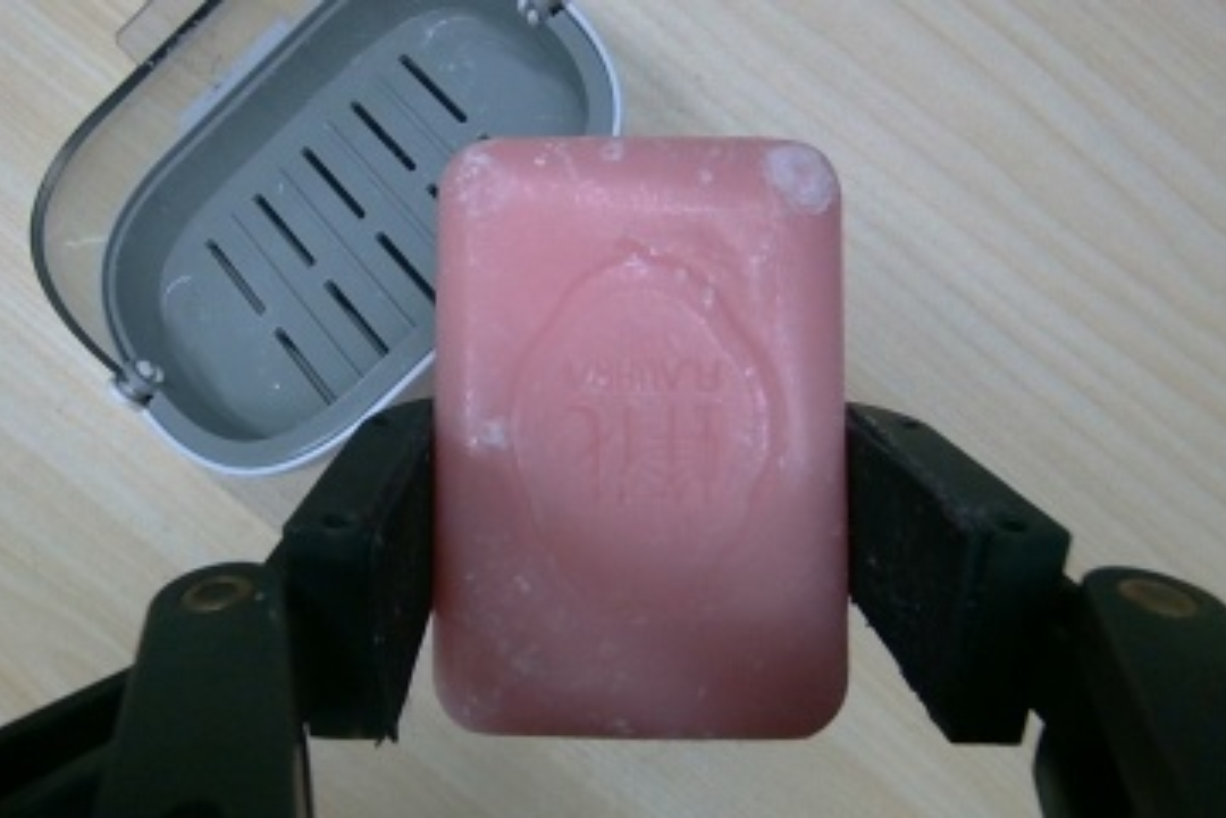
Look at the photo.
To grasp the pink soap bar, the gripper must open about 0.05 m.
The pink soap bar at pixel (645,509) lies at a distance from the grey slatted soap dish at pixel (233,219) of about 0.14 m.
At full length, the pink soap bar measures close to 0.07 m.
Between the pink soap bar and the grey slatted soap dish, the one that comes first in depth is the pink soap bar.
